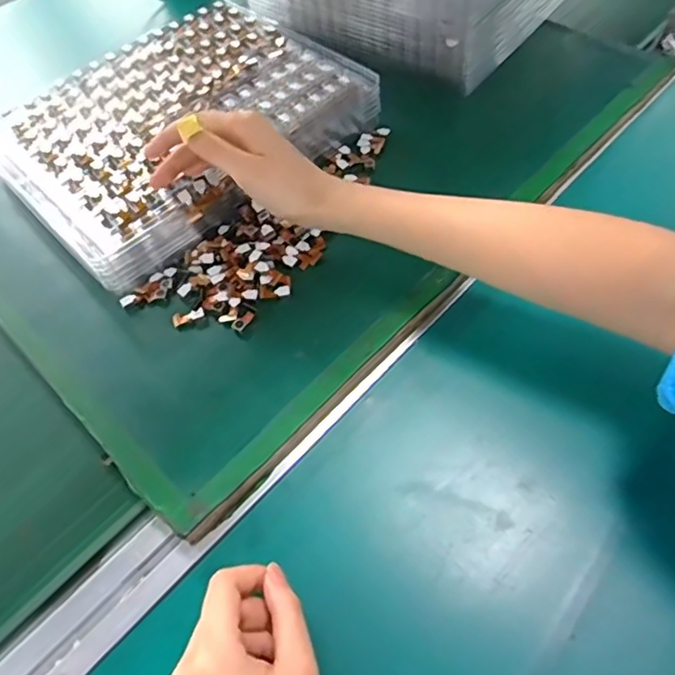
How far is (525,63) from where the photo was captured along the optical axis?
2.085 feet

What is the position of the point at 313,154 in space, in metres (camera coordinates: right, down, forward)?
(-0.021, -0.161, 0.504)

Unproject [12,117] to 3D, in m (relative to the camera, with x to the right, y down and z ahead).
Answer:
(-0.283, -0.192, 0.510)

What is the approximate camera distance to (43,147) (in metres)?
0.482

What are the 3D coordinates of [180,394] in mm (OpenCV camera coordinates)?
(-103, 37, 392)

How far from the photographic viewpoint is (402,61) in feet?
1.866

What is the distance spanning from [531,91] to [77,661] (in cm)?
64.7

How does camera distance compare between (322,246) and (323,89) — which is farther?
(323,89)

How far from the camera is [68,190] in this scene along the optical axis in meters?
0.445

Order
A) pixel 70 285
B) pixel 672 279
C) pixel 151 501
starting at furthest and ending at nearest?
pixel 70 285 → pixel 151 501 → pixel 672 279

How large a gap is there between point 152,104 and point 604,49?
1.451 ft

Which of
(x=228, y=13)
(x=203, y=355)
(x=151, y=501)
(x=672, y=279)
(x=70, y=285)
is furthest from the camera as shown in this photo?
(x=228, y=13)

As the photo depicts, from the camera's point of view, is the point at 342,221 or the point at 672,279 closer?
the point at 672,279

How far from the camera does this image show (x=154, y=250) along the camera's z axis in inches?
17.88

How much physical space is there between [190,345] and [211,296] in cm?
4.1

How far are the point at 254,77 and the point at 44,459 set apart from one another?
1.354 feet

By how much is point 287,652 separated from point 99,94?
0.470 meters

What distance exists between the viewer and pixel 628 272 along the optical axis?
0.311 m

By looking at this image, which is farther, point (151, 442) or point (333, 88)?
point (333, 88)

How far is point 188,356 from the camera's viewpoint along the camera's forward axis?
0.408 metres

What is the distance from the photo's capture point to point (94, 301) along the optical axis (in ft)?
1.468

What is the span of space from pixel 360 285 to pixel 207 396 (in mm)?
135

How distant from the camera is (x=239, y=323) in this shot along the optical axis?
411 mm
